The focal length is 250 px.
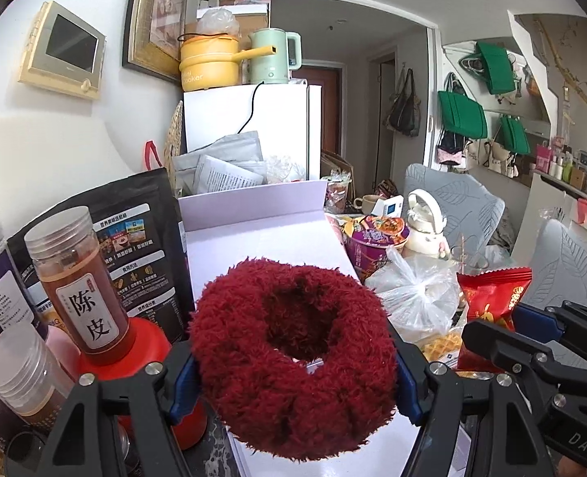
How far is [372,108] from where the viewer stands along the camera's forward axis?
2769 millimetres

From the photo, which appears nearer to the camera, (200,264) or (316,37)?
(200,264)

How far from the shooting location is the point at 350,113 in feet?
10.71

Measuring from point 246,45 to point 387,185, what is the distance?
207.9 cm

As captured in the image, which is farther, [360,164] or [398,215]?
[360,164]

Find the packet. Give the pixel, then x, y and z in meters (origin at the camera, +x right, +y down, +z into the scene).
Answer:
(492, 298), at (0.112, 0.032, 0.104)

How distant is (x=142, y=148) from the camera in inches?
23.78

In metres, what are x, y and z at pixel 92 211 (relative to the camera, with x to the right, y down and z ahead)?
(-0.203, -0.031, 0.192)

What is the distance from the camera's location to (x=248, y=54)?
26.42 inches

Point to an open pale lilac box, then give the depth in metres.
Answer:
[266,240], 0.358 metres

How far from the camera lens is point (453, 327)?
303 millimetres

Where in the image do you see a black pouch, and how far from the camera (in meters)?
[131, 236], 0.228 meters

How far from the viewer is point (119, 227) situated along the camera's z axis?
21.8 cm

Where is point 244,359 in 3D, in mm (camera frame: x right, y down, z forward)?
(-16, 38, 72)

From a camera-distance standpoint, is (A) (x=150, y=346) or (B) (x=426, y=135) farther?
(B) (x=426, y=135)

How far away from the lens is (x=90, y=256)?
130 mm

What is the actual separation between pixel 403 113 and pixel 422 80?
36.6cm

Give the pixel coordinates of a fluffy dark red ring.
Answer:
(290, 355)

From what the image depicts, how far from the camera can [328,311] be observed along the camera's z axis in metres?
0.10

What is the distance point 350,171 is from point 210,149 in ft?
2.23

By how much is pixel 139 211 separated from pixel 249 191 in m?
0.16
